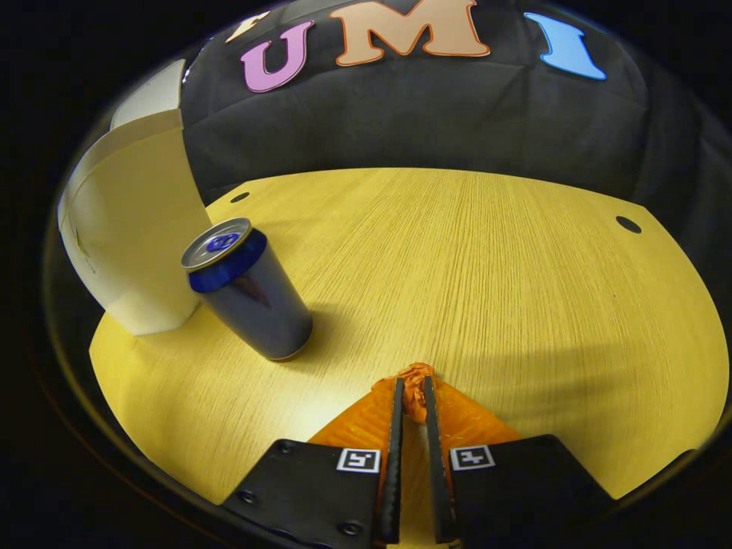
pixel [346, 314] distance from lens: 193 mm
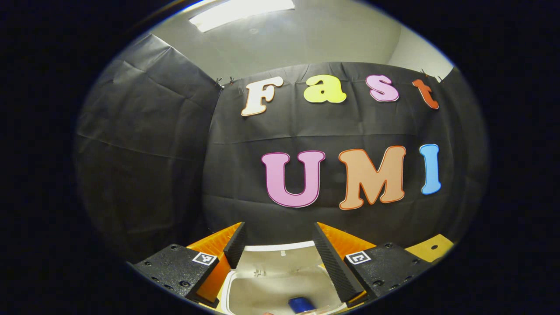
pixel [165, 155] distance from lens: 471 mm
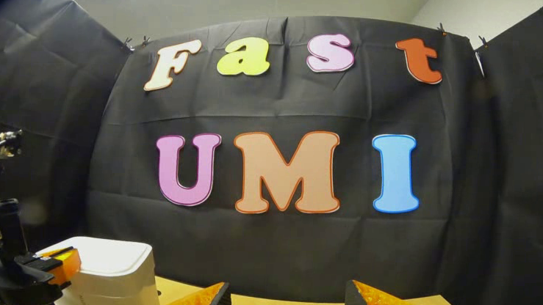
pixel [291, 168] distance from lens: 751 mm
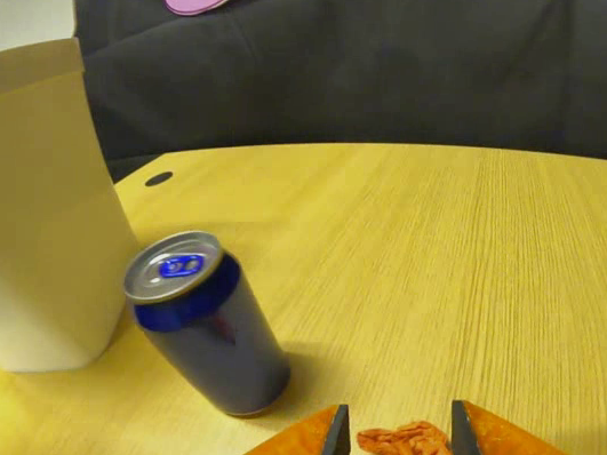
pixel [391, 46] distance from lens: 496 mm
